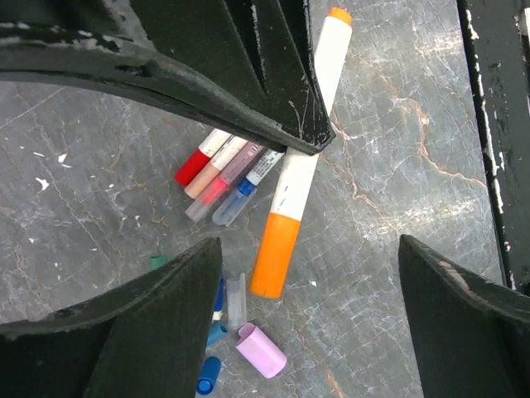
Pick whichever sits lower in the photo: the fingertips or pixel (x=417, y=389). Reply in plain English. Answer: In the photo, pixel (x=417, y=389) appears lower than the fingertips.
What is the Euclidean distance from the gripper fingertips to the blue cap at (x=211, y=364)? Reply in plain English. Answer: Distance from the fingertips to the blue cap at (x=211, y=364): 19.8 centimetres.
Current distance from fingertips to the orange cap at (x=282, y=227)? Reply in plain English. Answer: From the fingertips, the distance to the orange cap at (x=282, y=227) comes to 2.1 centimetres.
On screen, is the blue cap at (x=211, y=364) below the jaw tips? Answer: Yes.
